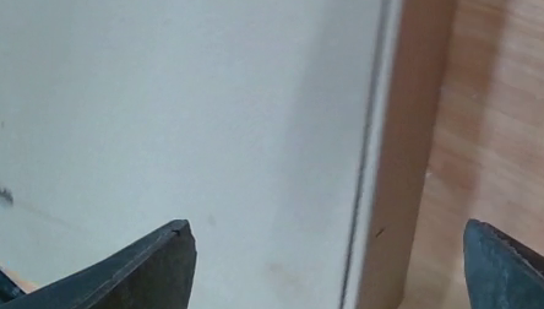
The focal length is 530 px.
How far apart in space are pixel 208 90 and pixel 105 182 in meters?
0.086

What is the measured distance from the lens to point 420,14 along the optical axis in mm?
194

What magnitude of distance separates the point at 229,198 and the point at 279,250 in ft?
0.105

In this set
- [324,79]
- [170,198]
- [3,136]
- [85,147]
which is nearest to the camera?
[324,79]

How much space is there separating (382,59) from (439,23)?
0.145 ft

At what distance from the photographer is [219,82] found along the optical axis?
22.5 cm

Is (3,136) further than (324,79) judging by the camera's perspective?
Yes

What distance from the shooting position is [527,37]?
0.206 meters

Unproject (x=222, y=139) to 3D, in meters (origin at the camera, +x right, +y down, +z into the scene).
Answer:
(-0.021, -0.006, 0.228)

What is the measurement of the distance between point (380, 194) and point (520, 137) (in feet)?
0.227

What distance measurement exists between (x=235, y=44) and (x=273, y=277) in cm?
9.8

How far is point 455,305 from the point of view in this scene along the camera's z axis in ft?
0.793

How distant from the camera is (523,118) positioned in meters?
0.212

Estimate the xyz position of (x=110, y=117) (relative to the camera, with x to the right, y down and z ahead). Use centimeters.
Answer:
(-7.8, -1.8, 26.7)

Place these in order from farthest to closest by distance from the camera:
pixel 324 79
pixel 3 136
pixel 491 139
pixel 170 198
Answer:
pixel 3 136
pixel 170 198
pixel 491 139
pixel 324 79

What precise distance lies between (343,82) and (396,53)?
0.022 metres

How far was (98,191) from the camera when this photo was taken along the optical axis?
0.924 feet

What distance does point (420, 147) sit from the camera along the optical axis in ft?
0.748

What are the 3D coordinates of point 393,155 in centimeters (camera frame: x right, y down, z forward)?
(4.8, 0.0, 20.2)

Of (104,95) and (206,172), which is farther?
(104,95)

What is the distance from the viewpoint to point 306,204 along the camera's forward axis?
0.208 metres

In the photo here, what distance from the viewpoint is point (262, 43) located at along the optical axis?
0.689 feet

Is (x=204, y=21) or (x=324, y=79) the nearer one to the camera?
(x=324, y=79)
